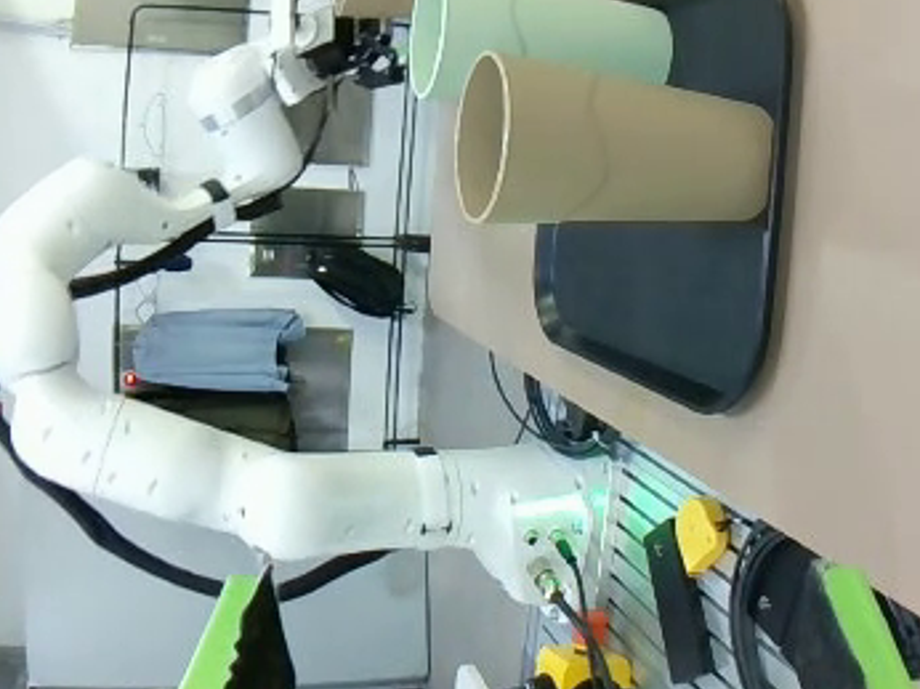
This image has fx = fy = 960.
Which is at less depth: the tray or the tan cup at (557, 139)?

The tan cup is closest.

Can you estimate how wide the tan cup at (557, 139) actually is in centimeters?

The tan cup at (557, 139): about 7.2cm.

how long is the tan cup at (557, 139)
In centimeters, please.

Best guess, 16.8cm.

